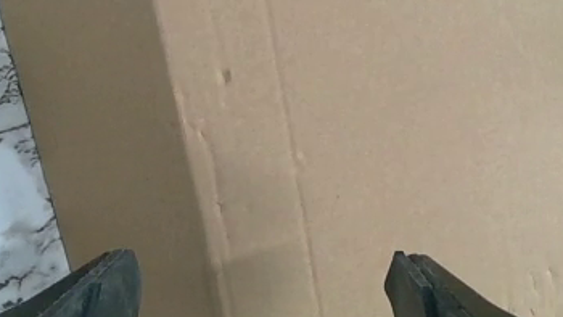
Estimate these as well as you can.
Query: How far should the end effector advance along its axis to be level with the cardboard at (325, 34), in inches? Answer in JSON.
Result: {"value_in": 2.4}
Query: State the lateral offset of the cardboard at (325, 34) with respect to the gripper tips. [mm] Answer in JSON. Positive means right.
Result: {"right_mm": 16}
